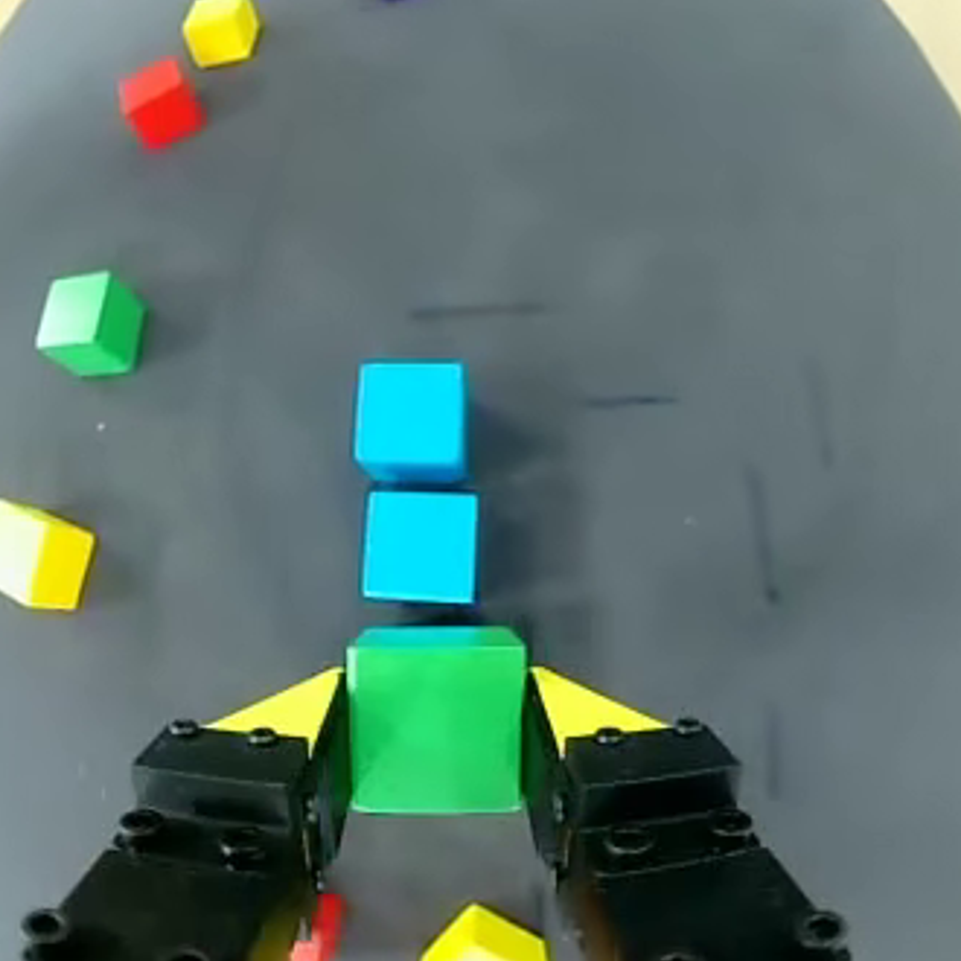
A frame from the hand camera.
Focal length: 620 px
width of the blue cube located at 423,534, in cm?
approximately 3.0 centimeters

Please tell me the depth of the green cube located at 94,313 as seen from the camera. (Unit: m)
approximately 0.191 meters

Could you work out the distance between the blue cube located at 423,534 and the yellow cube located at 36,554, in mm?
approximately 132 millimeters

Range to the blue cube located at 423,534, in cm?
approximately 16.8 centimeters

